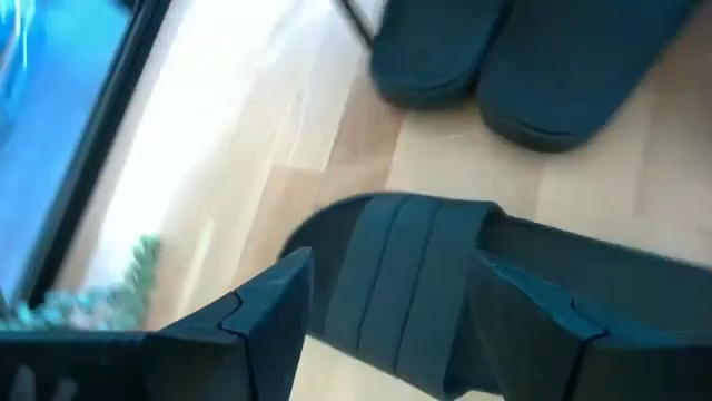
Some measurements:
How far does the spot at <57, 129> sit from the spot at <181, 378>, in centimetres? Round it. 48 centimetres
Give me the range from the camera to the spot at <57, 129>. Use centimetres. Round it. 39 centimetres
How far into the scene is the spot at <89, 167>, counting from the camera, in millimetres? 340 millimetres
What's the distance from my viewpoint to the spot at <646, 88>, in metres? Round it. 0.20 metres
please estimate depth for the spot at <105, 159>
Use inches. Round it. 14 inches
